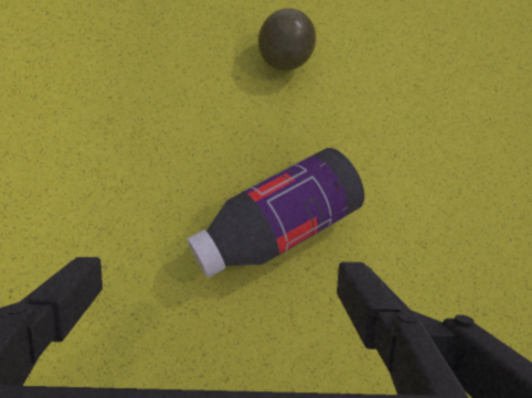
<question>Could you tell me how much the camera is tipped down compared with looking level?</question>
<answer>71°.</answer>
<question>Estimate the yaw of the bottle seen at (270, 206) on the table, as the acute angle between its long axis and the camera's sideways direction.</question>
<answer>31°.</answer>
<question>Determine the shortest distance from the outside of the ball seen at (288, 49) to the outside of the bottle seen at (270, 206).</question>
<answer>3.0 in.</answer>
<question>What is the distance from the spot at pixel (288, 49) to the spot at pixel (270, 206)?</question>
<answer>5.2 in.</answer>
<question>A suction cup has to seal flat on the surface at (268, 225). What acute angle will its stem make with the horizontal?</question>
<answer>76°.</answer>
